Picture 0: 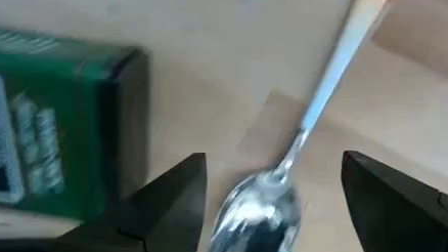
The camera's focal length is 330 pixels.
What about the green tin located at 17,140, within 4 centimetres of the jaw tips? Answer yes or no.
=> no
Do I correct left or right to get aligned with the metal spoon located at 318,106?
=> right
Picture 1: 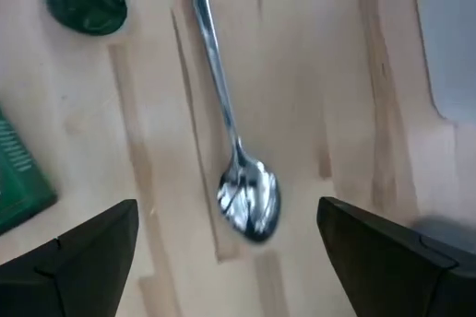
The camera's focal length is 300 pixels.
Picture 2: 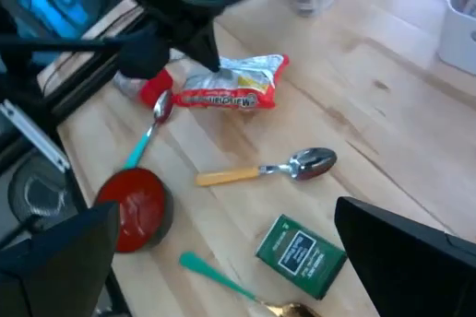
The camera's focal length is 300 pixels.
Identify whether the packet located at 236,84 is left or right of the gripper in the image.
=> right
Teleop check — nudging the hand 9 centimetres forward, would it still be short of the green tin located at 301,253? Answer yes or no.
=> yes
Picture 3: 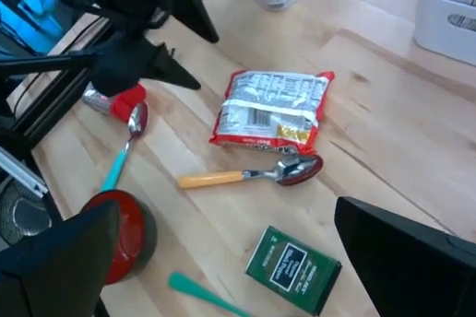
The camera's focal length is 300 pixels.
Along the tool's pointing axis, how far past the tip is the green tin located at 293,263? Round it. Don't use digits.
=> fifteen centimetres
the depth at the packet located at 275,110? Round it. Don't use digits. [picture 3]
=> thirty-six centimetres
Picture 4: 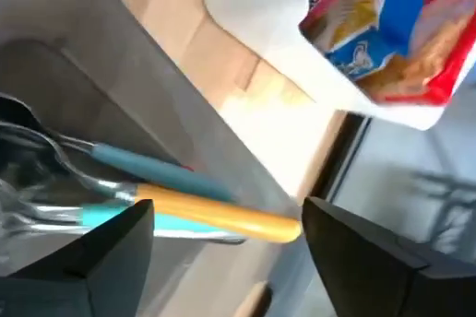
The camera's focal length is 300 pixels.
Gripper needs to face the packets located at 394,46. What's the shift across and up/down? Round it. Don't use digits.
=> seven centimetres to the right and six centimetres up
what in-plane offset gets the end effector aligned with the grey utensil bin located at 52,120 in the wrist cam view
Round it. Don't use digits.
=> nine centimetres to the left and two centimetres up
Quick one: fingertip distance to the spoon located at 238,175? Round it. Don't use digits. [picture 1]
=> nine centimetres
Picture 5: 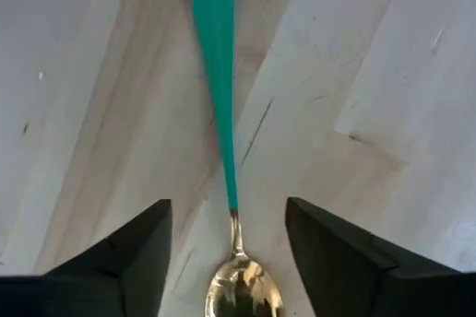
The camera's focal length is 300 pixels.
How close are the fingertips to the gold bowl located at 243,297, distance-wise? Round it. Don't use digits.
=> six centimetres
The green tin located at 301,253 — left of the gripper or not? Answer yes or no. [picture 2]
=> no
